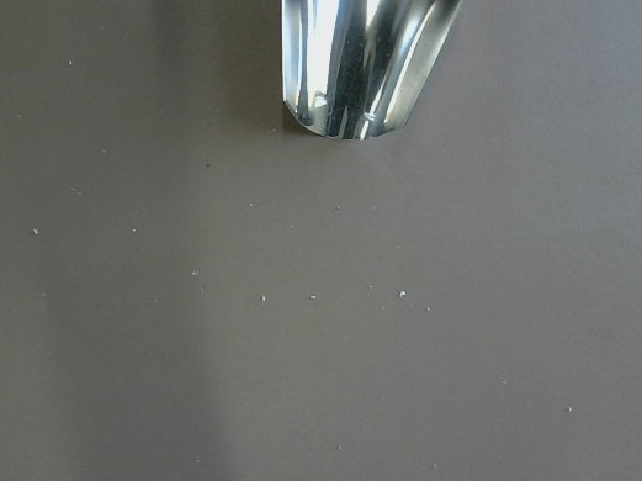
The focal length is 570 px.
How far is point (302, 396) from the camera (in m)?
0.340
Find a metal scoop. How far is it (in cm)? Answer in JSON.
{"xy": [376, 20], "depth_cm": 30.4}
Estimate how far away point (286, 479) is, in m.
0.344
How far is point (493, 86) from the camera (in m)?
0.327
